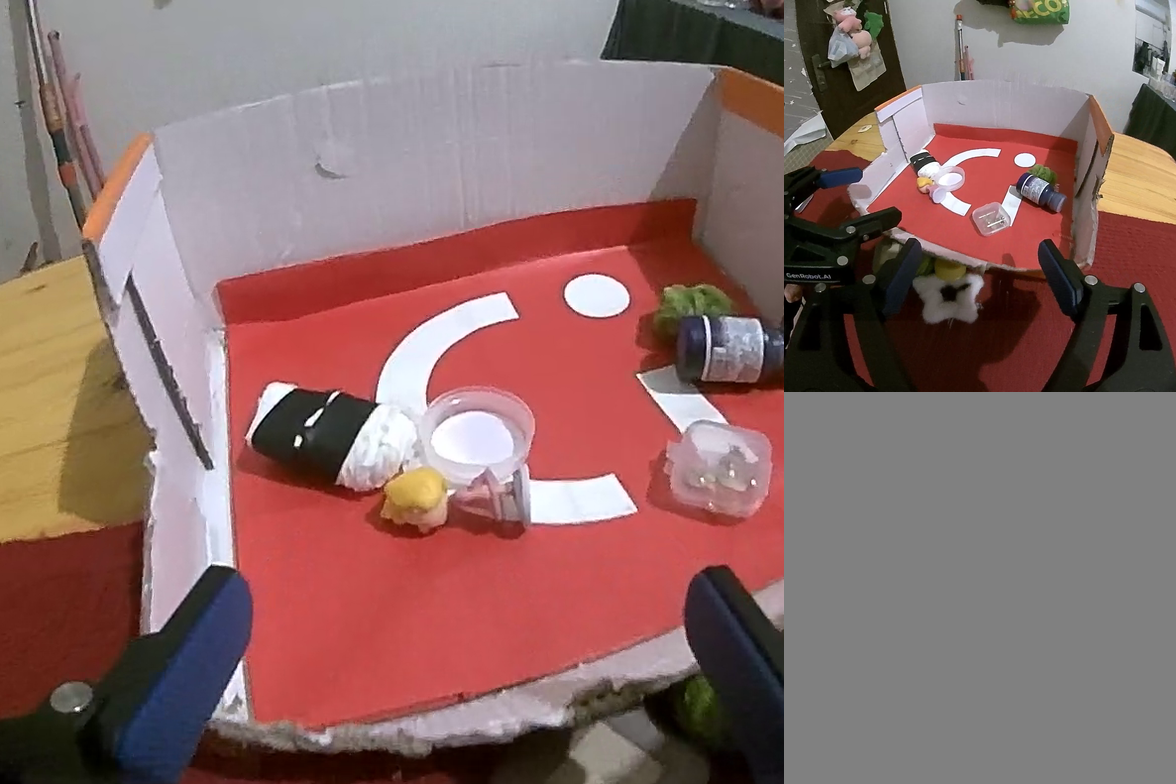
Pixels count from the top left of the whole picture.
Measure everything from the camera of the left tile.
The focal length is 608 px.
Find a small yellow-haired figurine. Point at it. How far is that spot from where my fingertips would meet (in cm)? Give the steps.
Where the fingertips would meet: pixel (464, 564), depth ≈ 13.1 cm
Small yellow-haired figurine: pixel (413, 499), depth ≈ 19.6 cm
Ahead = object depth - fingertip depth = 19.6 - 13.1 = 6.5 cm
Right of the fingertips ≈ -1.7 cm
Down from the fingertips ≈ -0.4 cm
Distance = √(ahead² + right² + down²) = √(6.5² + (-1.7)² + (-0.4)²) = 6.7 cm
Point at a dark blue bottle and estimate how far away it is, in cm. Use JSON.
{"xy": [739, 351], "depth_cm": 23.5}
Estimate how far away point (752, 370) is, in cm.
23.5
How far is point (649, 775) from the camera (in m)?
0.127
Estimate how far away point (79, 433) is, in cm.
24.4
